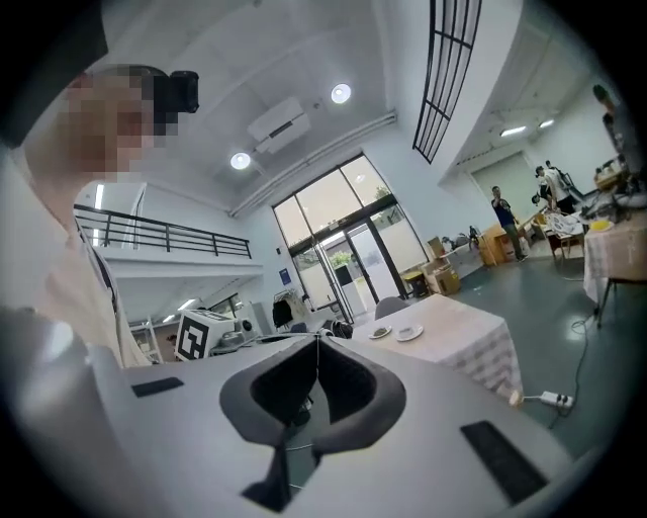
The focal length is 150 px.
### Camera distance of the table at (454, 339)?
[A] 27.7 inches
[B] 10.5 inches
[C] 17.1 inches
C

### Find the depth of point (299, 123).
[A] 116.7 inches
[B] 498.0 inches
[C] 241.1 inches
A

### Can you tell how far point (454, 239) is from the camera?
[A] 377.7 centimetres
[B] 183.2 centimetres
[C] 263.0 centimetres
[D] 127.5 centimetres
C

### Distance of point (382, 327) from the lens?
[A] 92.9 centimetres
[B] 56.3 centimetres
A

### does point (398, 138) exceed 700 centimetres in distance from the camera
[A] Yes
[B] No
B

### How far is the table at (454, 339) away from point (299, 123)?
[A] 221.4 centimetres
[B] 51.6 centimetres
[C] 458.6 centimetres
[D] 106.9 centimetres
C

